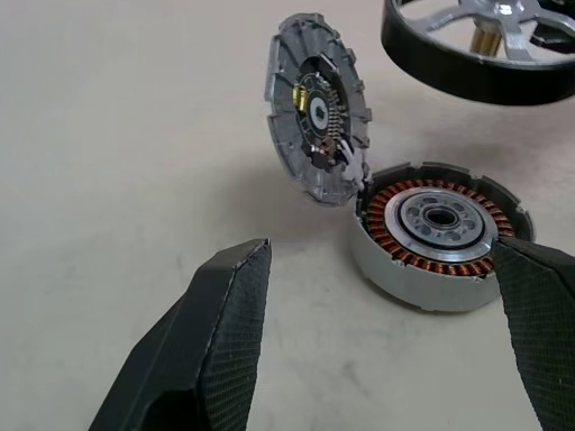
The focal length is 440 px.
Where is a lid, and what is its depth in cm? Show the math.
Location: (318, 120)
Edges: (293, 15), (341, 204)
Size in pixels = √((341 - 293)² + (204 - 15)²) = 195 px
True size ≈ 7.2 cm
Distance from the camera = focal length × true size / size in pixels = 440 × 7.2 / 195 = 16.2 cm
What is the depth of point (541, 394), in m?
0.079
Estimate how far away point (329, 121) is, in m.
0.175
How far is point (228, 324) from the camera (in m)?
0.070
